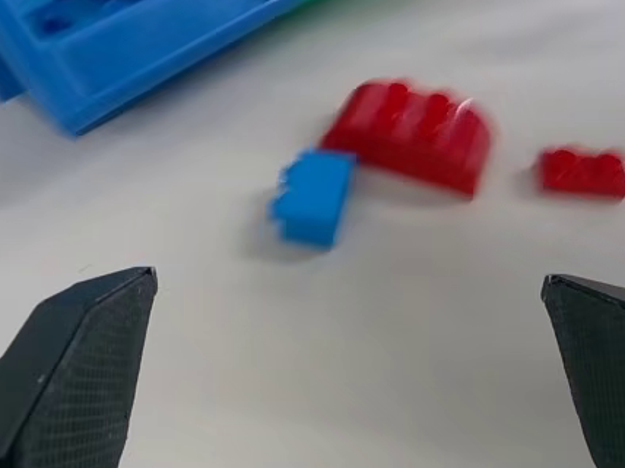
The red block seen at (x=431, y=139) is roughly 3 cm across.
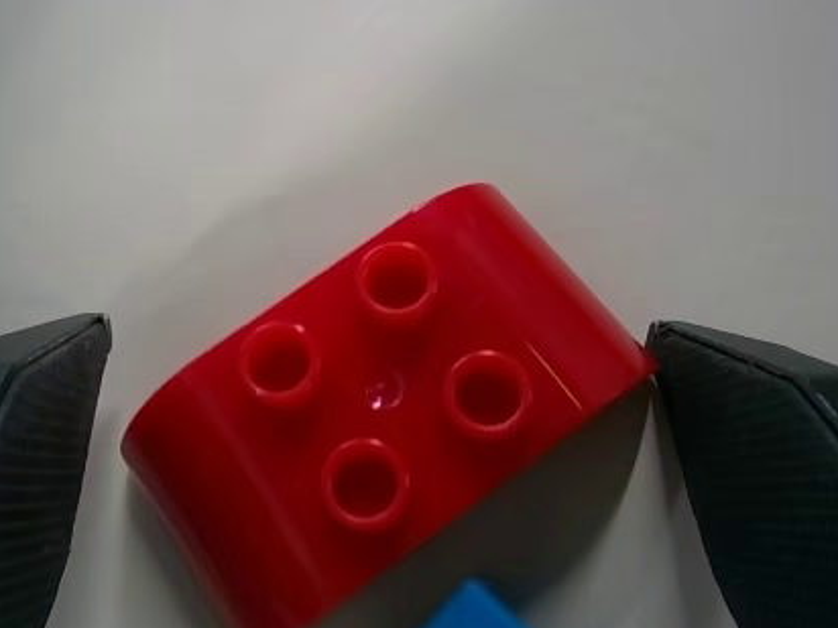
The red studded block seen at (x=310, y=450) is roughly 3 cm across.
